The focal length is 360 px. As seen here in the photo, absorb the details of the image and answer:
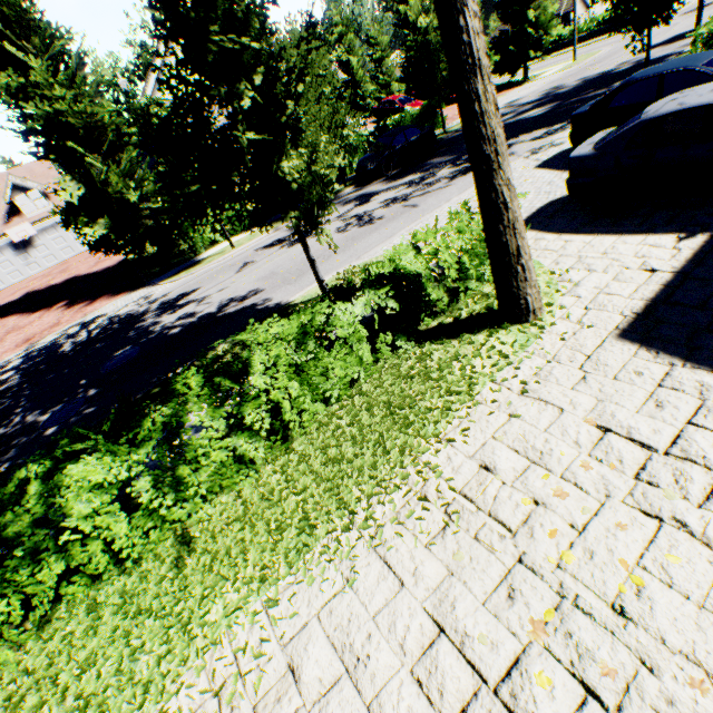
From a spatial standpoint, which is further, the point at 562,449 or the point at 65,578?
the point at 65,578

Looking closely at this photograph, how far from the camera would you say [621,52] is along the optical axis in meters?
23.9

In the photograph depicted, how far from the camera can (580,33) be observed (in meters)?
39.2

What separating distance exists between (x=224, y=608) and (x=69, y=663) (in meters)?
1.79

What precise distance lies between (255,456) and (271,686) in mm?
2405

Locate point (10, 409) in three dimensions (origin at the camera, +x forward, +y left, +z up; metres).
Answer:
(10.43, 10.12, -1.55)

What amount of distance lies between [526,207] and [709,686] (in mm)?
9045

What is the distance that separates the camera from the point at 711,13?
2361cm

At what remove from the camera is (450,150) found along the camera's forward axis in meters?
17.9

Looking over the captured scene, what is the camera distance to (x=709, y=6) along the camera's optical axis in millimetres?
27203

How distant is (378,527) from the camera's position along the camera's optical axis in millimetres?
3678

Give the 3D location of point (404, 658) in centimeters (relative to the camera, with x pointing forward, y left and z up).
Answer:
(278, -38, -235)

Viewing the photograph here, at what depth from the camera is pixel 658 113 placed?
6.01 m

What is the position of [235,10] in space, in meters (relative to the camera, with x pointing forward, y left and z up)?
(5.53, 1.88, 5.37)

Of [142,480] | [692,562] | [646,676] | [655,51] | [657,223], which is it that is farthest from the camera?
[655,51]

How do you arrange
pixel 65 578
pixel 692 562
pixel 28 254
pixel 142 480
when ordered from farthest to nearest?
1. pixel 28 254
2. pixel 65 578
3. pixel 142 480
4. pixel 692 562

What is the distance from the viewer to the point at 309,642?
10.1 feet

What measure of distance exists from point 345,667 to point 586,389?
370 cm

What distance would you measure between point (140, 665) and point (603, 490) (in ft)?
15.3

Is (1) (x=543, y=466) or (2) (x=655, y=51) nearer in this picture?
(1) (x=543, y=466)

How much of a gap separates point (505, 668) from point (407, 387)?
10.6 feet

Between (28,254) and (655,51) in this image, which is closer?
(655,51)

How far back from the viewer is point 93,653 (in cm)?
365
